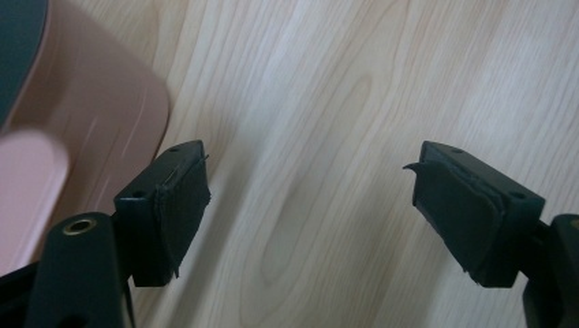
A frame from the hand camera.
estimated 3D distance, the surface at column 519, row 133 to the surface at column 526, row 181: 0.020 metres
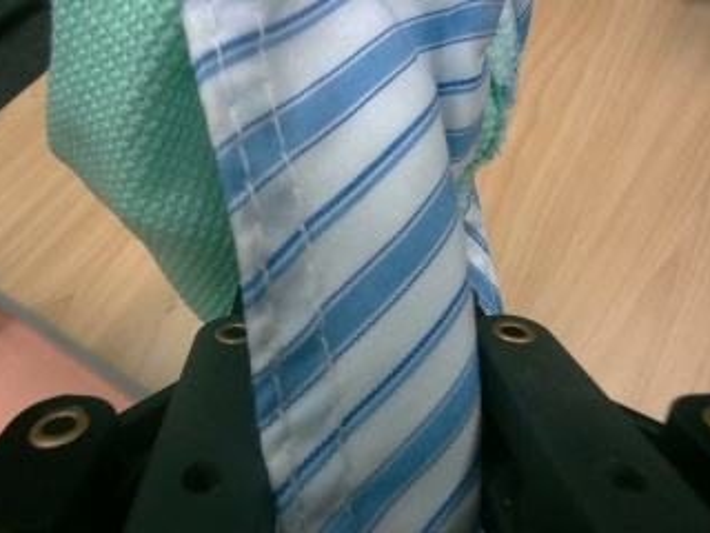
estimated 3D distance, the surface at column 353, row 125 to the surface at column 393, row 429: 0.040 metres
